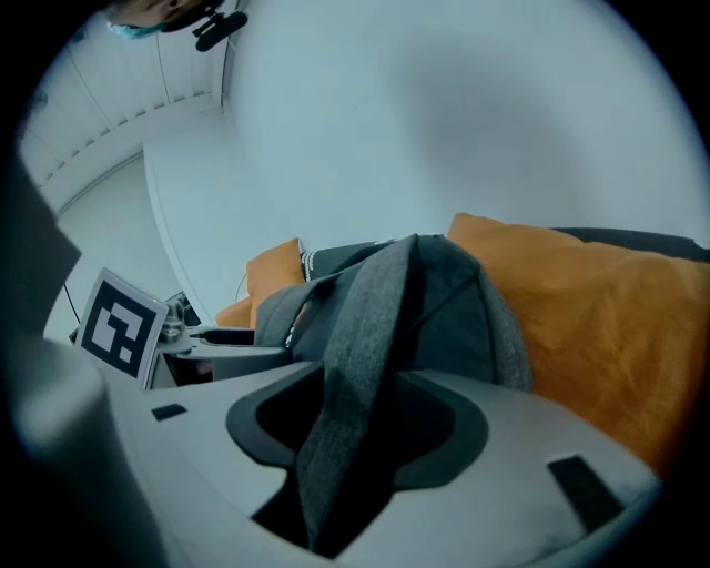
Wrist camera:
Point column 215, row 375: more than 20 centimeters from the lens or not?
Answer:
No
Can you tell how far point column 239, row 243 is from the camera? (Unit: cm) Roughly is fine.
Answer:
147 centimeters
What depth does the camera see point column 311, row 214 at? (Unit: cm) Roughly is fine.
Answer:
72 centimeters
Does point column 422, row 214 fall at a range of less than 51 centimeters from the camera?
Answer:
Yes
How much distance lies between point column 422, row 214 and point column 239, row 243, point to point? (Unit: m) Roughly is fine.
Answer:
1.76 meters
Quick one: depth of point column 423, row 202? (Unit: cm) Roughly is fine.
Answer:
34 centimeters
